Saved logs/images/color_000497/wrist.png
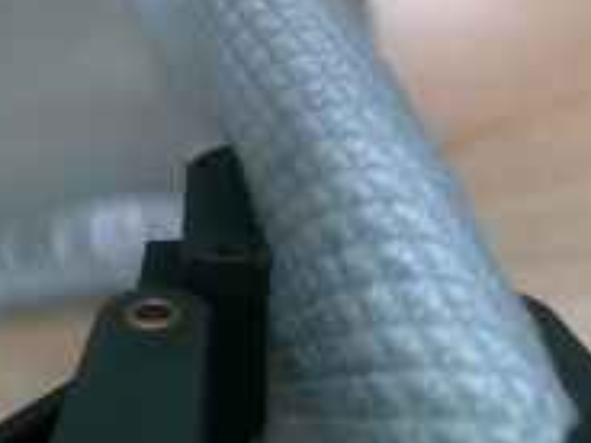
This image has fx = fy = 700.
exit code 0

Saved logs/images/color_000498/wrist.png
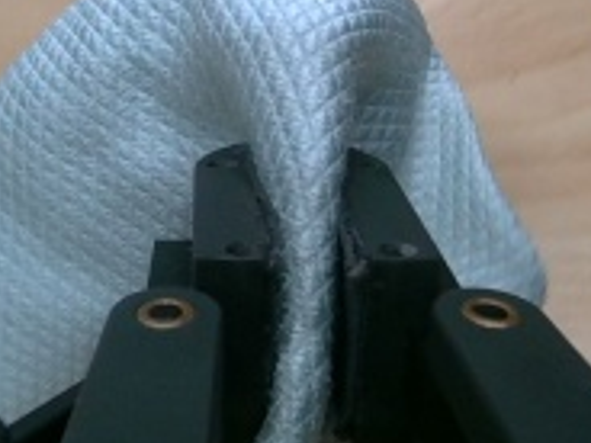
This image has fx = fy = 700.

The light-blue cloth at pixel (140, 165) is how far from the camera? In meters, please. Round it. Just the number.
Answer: 0.10
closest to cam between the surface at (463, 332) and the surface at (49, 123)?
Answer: surface at (463, 332)
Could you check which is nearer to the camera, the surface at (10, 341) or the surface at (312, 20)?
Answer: surface at (312, 20)
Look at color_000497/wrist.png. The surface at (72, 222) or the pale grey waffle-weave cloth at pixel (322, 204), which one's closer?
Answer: pale grey waffle-weave cloth at pixel (322, 204)
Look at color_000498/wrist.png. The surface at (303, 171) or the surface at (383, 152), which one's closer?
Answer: surface at (303, 171)
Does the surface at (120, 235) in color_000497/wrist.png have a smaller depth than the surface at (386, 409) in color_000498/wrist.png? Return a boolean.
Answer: False
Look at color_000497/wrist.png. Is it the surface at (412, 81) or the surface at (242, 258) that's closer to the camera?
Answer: surface at (242, 258)
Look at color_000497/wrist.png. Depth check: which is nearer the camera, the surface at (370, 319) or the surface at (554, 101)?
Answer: surface at (370, 319)
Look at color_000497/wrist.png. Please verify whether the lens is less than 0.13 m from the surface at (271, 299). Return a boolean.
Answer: True
